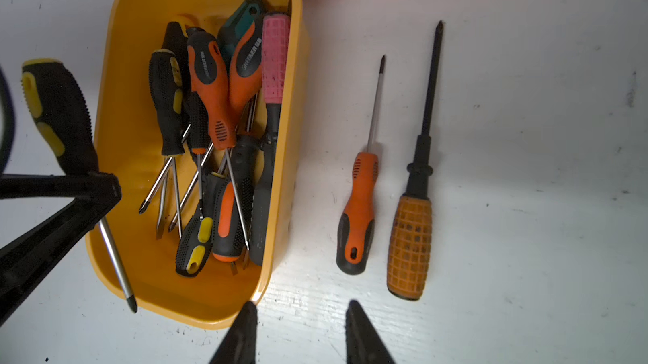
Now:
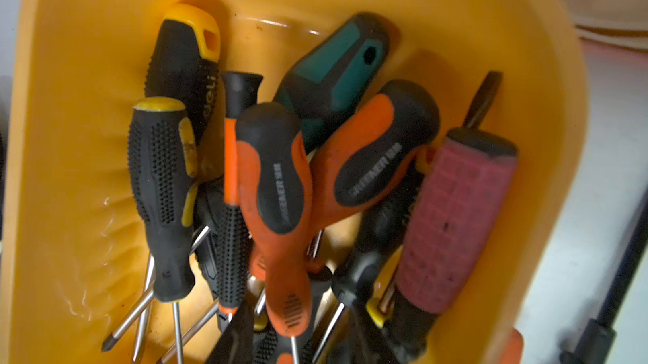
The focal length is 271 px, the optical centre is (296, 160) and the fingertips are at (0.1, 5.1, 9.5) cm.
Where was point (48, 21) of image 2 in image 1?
[117, 26]
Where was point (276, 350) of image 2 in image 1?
[226, 184]
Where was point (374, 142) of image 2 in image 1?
[249, 39]
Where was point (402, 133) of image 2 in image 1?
[260, 32]
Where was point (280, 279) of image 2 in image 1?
[212, 114]
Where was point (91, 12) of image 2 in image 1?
[136, 19]
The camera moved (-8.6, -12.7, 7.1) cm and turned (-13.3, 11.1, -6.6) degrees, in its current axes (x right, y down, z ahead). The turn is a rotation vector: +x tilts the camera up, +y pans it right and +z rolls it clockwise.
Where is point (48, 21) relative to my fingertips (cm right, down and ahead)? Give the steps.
Same point in image 1: (117, 26)
Lens distortion: small, but non-square pixels can throw off triangulation
Estimated depth ≈ 8.5 cm
Right of the camera ≈ -7.8 cm
Down from the camera ≈ -4.1 cm
Offset = (right, down, depth) - fingertips = (-7.8, -4.1, 8.5) - (0.1, 5.1, 9.5) = (-7.9, -9.2, -1.0) cm
Between the fingers? no
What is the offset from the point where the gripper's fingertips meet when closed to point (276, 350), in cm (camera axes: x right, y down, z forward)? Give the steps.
Same point in image 1: (226, 184)
Lens distortion: small
Corrected for the turn = (226, 184) rotated by (13.3, -11.1, 6.6) degrees = (166, 108)
Disparity in y = 108 - 350 = -242 px
Pixels from centre = 108 - 160 = -52 px
Depth = (focal length · move down - pixels from centre · move ahead) / disparity = (271 · (-12.7) - (-52) · 7.1) / (-242) = (-3441.7 - (-369.2)) / (-242) = -3072.5 / (-242) = 12.7 cm
Right of the camera ≈ -0.9 cm
Down from the camera ≈ 8.4 cm
Offset = (right, down, depth) - fingertips = (-0.9, 8.4, 12.7) - (0.1, 5.1, 9.5) = (-1.0, 3.3, 3.2) cm
Between the fingers? no
